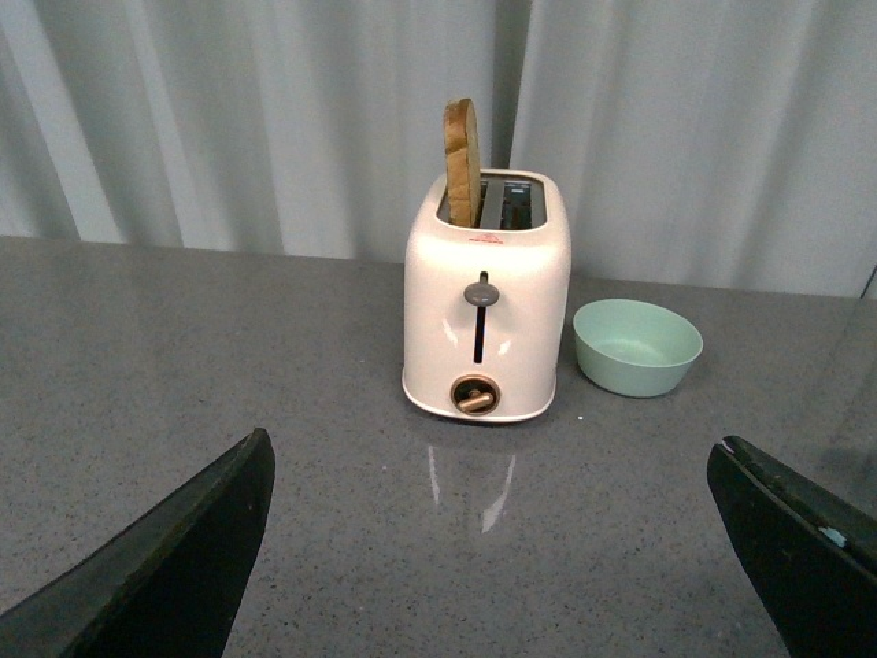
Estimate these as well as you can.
> Could you tell me the width of the toaster at (485, 287)?
Measured across, the toaster at (485, 287) comes to 12.0 cm.
> How far away from the viewer does the toaster at (485, 287) sit?
The photo places the toaster at (485, 287) at a depth of 36.9 cm.
